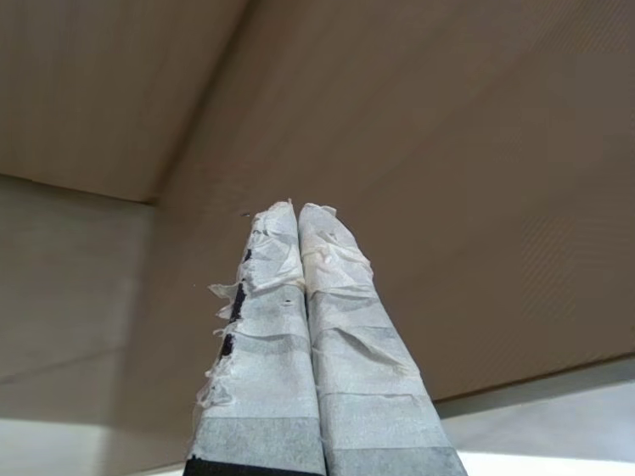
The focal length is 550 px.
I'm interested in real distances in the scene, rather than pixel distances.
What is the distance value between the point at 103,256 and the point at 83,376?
185 mm

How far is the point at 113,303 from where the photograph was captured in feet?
2.582

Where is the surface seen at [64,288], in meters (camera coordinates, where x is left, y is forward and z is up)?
(0.368, 0.758, -0.073)

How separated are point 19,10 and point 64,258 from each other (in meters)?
0.384

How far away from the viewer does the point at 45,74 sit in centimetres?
57.3

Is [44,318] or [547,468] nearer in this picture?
[44,318]

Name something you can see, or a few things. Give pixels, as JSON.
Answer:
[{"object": "door panel", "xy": [471, 156]}]

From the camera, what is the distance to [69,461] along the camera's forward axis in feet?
2.208

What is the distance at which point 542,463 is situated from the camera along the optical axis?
3.494ft

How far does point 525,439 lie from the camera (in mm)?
1070

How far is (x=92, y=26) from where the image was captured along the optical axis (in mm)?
522

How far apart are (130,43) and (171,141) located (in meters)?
0.164

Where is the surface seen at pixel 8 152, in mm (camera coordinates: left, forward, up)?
(413, 694, 116)

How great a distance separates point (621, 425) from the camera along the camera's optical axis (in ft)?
3.999

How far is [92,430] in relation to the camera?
0.703 meters

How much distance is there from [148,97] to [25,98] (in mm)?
144

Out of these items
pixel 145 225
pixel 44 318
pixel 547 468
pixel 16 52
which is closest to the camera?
pixel 16 52
